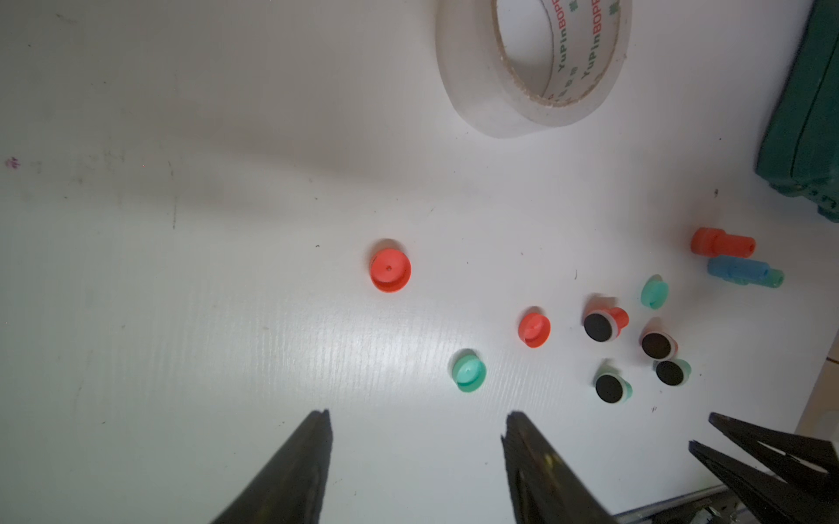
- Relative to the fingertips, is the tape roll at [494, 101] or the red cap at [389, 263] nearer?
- The red cap
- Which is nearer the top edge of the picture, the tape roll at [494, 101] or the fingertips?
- The tape roll at [494, 101]
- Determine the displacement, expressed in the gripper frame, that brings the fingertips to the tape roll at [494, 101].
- Right 40 mm, up 89 mm, forward 110 mm
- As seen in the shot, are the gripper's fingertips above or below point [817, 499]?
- Above
